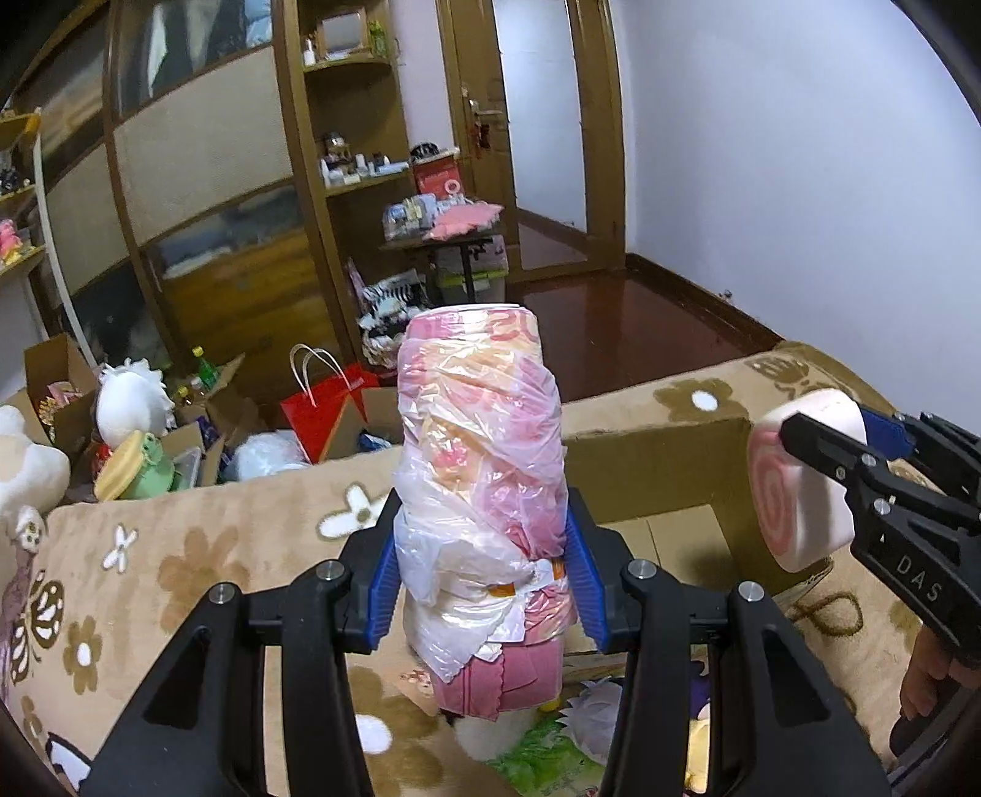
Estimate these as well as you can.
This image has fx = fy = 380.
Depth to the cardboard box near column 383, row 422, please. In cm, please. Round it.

85 centimeters

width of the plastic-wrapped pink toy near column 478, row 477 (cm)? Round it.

5 centimeters

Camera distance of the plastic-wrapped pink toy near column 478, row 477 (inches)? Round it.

4 inches

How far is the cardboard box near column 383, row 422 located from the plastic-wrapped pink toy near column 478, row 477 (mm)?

781 millimeters

